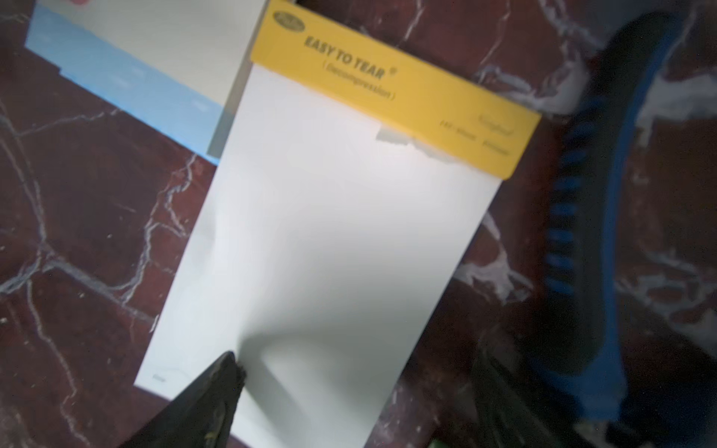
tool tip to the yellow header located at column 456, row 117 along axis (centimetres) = 2.0
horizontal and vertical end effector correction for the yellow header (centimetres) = right 3.1, up 8.0
